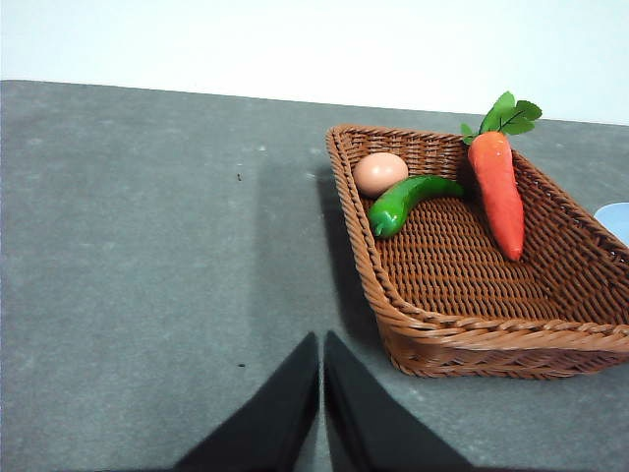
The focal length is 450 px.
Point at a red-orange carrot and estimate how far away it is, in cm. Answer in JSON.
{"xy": [489, 156], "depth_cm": 42.8}
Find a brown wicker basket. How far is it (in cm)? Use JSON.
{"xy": [543, 292], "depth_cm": 35.4}
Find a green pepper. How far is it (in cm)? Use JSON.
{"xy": [389, 211], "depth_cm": 37.2}
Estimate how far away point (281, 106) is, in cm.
70.4
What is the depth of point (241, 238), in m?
0.386
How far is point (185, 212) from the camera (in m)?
0.410
